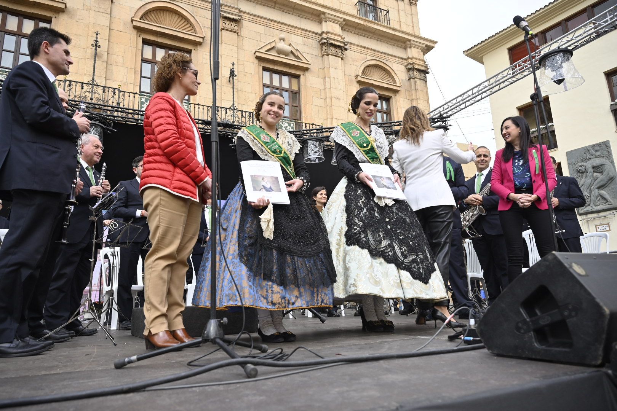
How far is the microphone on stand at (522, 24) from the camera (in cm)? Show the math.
Opposite edges: (514, 16), (532, 35)
Physical size ≈ 21.8 cm
Size in the image = √((532 - 514)² + (35 - 16)²) = 26 px
Focal length ≈ 420 px
Distance = focal length × physical size / size in the image = 420 × 21.8 / 26 = 352.2 cm
